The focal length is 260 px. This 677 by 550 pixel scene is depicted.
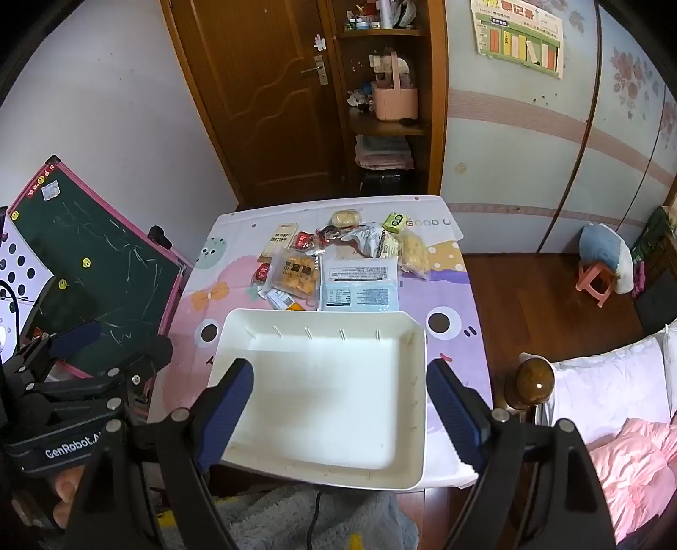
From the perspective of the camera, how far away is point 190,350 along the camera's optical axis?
47.9 centimetres

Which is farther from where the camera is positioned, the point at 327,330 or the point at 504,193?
the point at 504,193

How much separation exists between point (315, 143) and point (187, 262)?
3.627ft

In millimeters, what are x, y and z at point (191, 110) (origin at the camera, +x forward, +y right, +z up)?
(1089, -899, 1101)

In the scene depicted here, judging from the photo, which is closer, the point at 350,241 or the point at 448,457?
the point at 448,457

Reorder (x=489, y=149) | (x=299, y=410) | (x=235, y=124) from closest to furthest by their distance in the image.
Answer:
(x=299, y=410)
(x=489, y=149)
(x=235, y=124)

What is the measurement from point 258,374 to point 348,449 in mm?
201

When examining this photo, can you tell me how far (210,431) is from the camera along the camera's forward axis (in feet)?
0.233

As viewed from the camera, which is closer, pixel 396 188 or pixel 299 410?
pixel 299 410

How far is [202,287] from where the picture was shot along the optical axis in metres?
0.572

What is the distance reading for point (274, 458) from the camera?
34.0 cm

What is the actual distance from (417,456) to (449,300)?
291 mm

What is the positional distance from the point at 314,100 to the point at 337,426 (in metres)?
1.558

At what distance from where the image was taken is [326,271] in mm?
480

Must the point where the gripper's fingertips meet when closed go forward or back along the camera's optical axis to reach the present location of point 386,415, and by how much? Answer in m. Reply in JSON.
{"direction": "forward", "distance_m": 0.230}

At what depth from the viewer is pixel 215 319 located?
51.5 centimetres

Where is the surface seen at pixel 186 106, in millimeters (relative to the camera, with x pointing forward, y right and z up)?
(1035, -904, 1096)

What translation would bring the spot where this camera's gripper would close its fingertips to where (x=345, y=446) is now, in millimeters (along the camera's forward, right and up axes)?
(213, 8, -199)

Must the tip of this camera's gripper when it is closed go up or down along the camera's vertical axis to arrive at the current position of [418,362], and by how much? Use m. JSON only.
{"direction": "down", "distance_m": 0.066}

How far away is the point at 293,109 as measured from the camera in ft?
4.080

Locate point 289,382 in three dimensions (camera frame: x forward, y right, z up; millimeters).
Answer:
(412, -84, -153)

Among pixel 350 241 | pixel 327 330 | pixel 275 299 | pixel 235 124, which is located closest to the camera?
pixel 327 330

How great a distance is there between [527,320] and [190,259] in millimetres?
1850

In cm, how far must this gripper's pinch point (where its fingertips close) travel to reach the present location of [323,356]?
31.2

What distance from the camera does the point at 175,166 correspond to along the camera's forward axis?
107.5 cm

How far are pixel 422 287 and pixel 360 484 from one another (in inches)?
14.26

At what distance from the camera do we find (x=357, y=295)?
0.454 m
